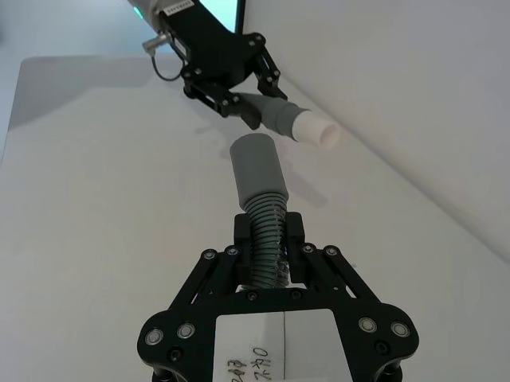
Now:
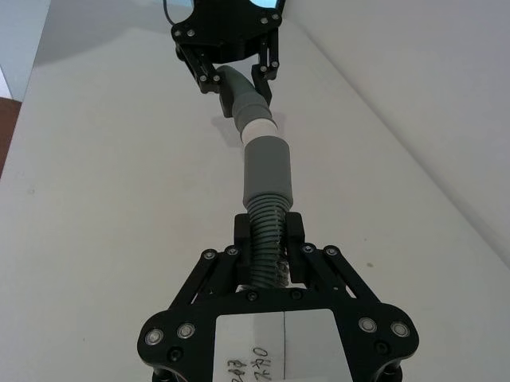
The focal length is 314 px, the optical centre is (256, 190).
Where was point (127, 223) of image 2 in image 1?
[112, 260]
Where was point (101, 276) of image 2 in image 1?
[92, 316]
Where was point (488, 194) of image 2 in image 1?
[448, 180]
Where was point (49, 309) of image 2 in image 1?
[41, 358]
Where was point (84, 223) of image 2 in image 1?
[68, 267]
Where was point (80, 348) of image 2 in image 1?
out of view
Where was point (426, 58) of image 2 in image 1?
[370, 67]
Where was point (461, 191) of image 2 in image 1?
[424, 181]
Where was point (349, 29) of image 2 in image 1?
[299, 52]
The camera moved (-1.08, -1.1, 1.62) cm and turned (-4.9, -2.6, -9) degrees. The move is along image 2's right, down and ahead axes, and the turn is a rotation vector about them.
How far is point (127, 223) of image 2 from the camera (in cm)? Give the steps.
In image 1: (112, 260)
Lens distortion: small
Without the rotation = (112, 260) rotated by (4.9, 2.6, 9) degrees = (124, 210)
Disparity in y = 210 - 223 = -13 px
Pixels from centre = 210 - 190 = 20 px
Depth = (focal length * move down - pixels from centre * move ahead) / disparity = (314 * (-1.1) - 20 * 1.62) / (-13) = (-345.4 - 32.4) / (-13) = -377.8 / (-13) = 29.1 cm
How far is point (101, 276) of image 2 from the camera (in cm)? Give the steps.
In image 1: (92, 316)
Lens distortion: small
Without the rotation = (92, 316) rotated by (4.9, 2.6, 9) degrees = (99, 259)
Disparity in y = 259 - 276 = -17 px
Pixels from centre = 259 - 190 = 69 px
Depth = (focal length * move down - pixels from centre * move ahead) / disparity = (314 * (-1.1) - 69 * 1.62) / (-17) = (-345.4 - 111.78) / (-17) = -457.18 / (-17) = 26.9 cm
